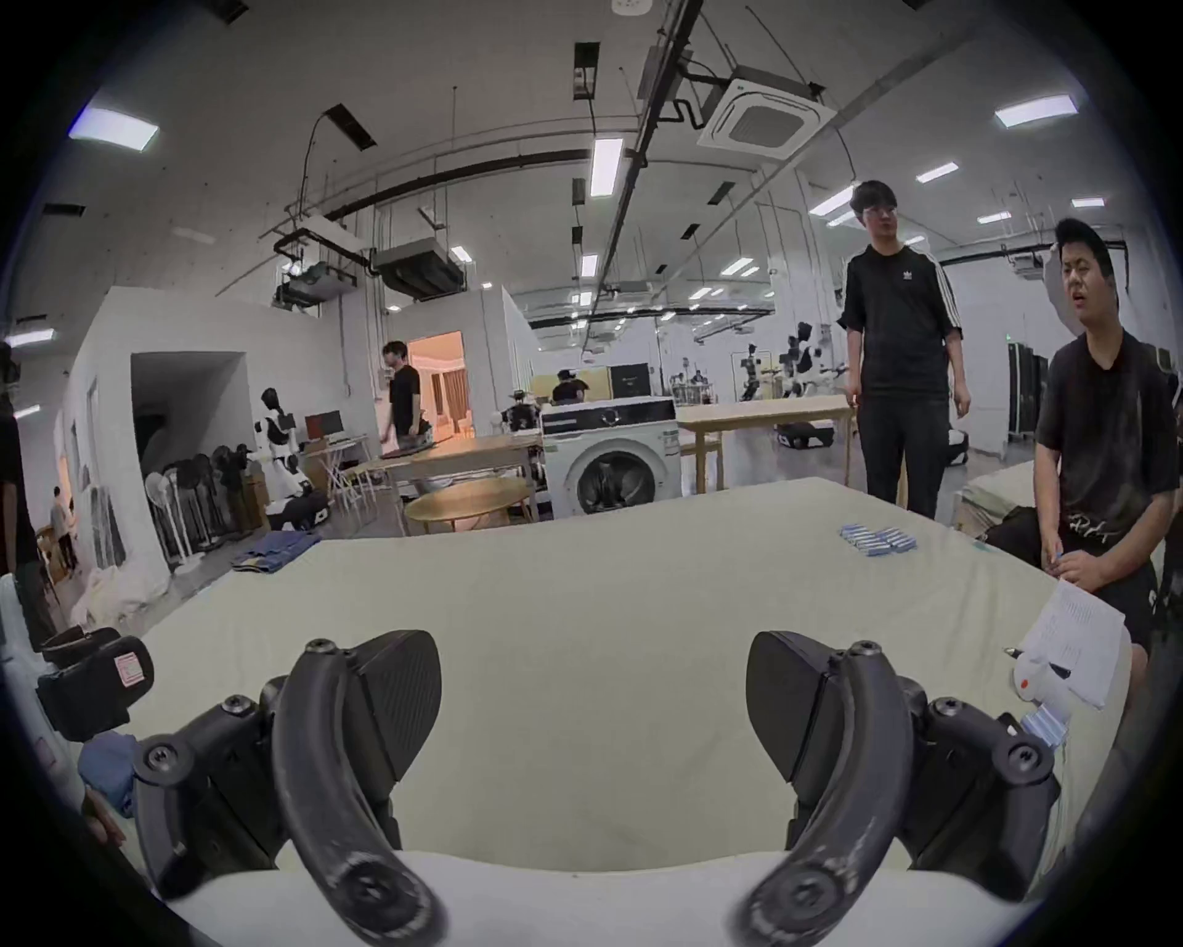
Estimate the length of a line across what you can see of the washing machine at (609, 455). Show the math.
Actual span ≈ 58.0 cm
Opposite edges: (545, 462), (679, 448)
Apparent span = sqrt((679 - 545)^2 + (462 - 448)^2) = 135 px
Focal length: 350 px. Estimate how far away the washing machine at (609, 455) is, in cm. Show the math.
Depth = focal length * actual span / apparent span = 350 * 58.0 / 135 = 150.4 cm
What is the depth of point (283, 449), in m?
2.742
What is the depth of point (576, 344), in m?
7.999
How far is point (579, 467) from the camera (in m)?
1.489
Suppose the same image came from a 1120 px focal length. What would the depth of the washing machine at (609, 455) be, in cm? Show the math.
Depth = focal length * actual span / apparent span = 1120 * 58.0 / 135 = 481.2 cm
